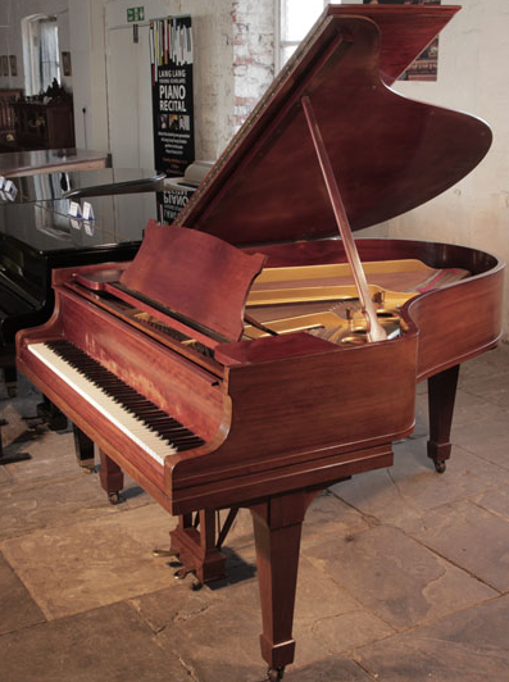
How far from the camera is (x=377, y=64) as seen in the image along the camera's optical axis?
7.80ft

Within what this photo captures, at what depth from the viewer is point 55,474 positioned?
141 inches

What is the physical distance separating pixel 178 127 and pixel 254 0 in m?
1.50

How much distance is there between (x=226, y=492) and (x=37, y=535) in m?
1.36

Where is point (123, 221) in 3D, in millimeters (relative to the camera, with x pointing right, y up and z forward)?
(-630, 578, 4077)

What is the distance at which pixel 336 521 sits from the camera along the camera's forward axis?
10.5 ft

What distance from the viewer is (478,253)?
11.8 ft

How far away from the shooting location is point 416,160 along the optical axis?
3269 millimetres

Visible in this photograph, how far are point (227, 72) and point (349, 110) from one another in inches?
201

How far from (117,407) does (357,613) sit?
100cm

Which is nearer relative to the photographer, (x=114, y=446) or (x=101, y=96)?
(x=114, y=446)

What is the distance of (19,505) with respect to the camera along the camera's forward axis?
10.9ft

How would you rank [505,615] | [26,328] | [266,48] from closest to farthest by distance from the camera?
[505,615] → [26,328] → [266,48]

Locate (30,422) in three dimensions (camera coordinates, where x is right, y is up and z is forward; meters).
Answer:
(-1.08, -0.39, 4.09)

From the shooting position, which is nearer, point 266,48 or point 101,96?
point 266,48

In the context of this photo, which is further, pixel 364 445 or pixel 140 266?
pixel 140 266

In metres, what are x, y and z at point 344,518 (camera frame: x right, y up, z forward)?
(0.34, -0.68, 3.22)

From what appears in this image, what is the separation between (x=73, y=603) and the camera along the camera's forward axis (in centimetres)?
268

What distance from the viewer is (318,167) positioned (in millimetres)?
3058

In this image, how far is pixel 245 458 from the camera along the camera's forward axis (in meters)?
2.01

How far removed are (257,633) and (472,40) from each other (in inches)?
154

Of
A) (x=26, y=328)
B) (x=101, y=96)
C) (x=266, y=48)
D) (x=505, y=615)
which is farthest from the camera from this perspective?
(x=101, y=96)

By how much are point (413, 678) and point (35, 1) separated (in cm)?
1175
